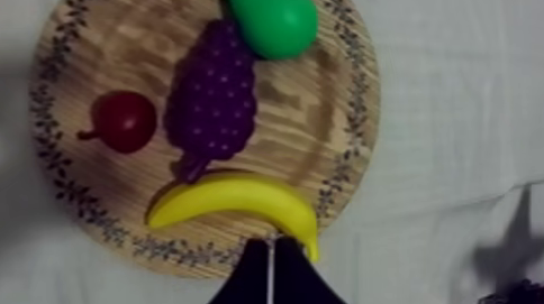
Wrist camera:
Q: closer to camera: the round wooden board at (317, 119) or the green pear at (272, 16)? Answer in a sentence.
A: From the camera's viewpoint, the closer of the round wooden board at (317, 119) and the green pear at (272, 16) is the green pear.
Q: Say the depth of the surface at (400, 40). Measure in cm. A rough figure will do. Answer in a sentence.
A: The camera is separated from the surface at (400, 40) by 44 cm.
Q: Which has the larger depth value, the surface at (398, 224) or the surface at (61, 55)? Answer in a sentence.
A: Between the surface at (398, 224) and the surface at (61, 55), the greater distance from the camera belongs to the surface at (398, 224).
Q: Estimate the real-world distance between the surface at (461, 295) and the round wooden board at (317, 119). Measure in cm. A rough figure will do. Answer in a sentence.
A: The distance from the surface at (461, 295) to the round wooden board at (317, 119) is 31 cm.
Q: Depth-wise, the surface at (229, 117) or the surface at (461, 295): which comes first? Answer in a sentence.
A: Between the surface at (229, 117) and the surface at (461, 295), the one that comes first in depth is the surface at (229, 117).
